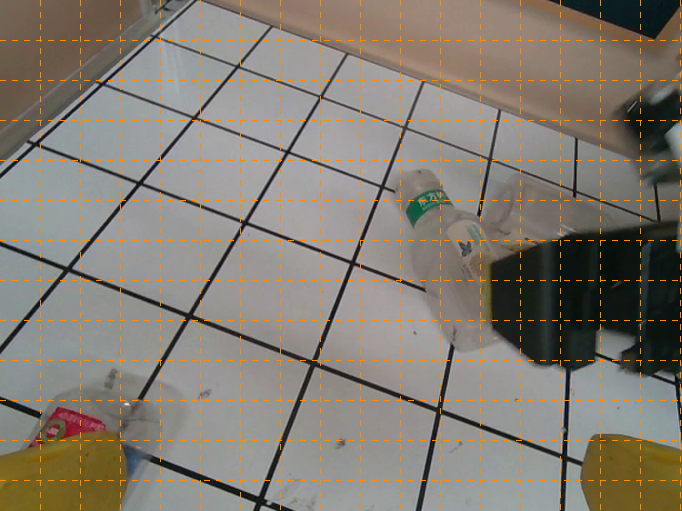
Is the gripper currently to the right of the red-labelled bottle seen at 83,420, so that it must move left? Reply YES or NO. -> YES
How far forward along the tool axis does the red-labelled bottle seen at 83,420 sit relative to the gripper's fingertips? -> 12.1 cm
